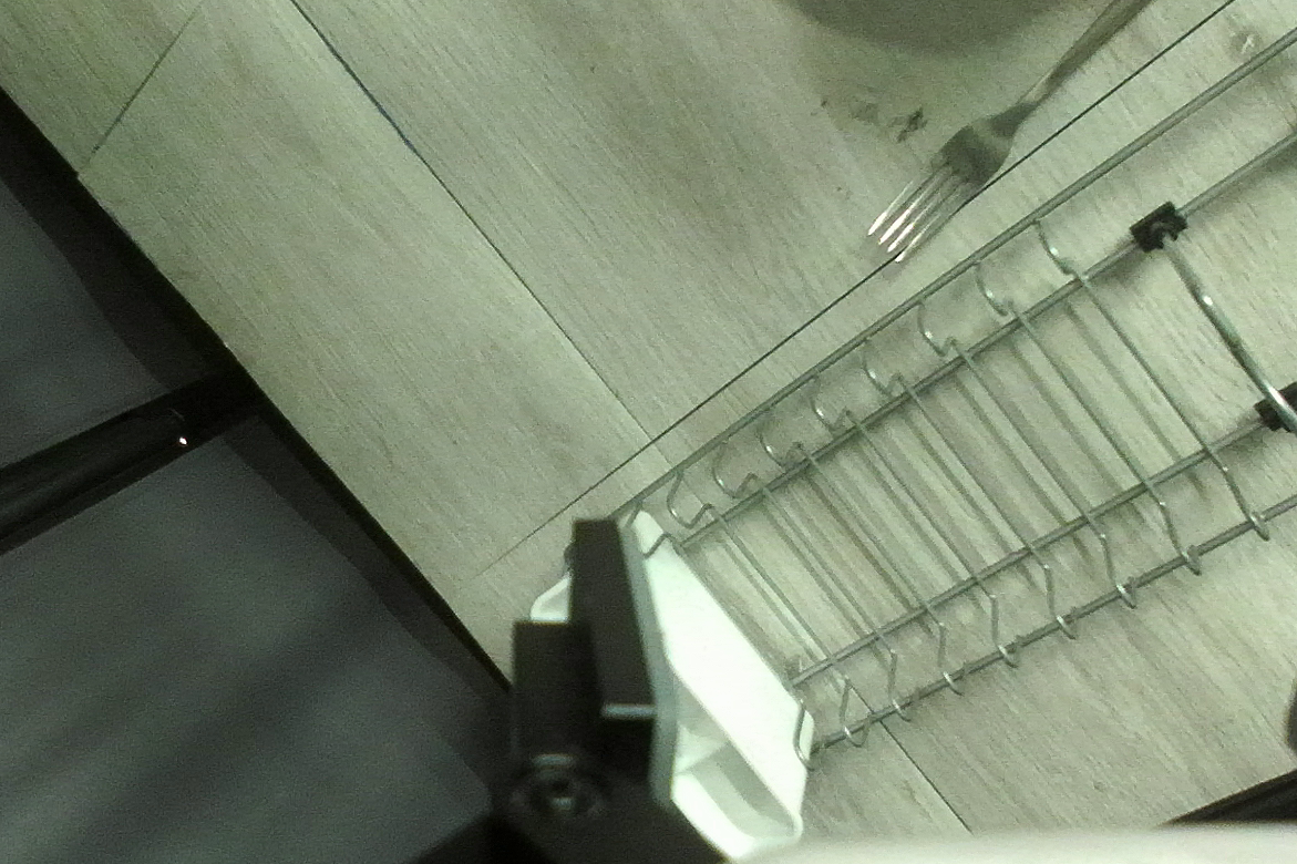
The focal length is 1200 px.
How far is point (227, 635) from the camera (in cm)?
63.4
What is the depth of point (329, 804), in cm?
60.5
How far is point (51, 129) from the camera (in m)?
0.644
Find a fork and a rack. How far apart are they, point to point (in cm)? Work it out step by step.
Fork: pixel (937, 193), depth ≈ 50.3 cm
Rack: pixel (953, 495), depth ≈ 54.9 cm
Difference in the image plane ≈ 12.7 cm
Depth difference = 54.9 - 50.3 = 4.6 cm
Straight-line distance = sqrt(difference in the image plane^2 + depth difference^2) = sqrt(12.7^2 + 4.6^2) = 13.5 cm
